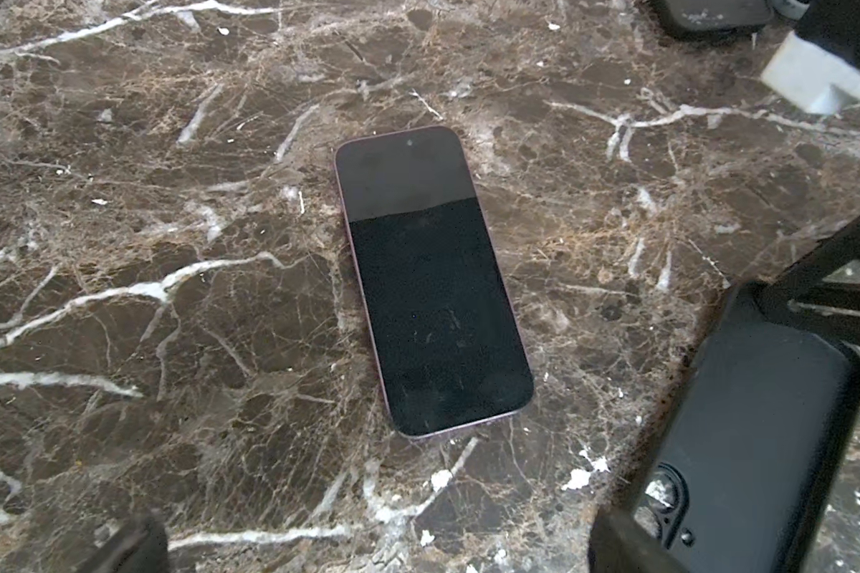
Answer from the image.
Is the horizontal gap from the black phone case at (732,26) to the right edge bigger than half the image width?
no
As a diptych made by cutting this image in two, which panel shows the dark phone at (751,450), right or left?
right
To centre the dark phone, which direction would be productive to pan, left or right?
right
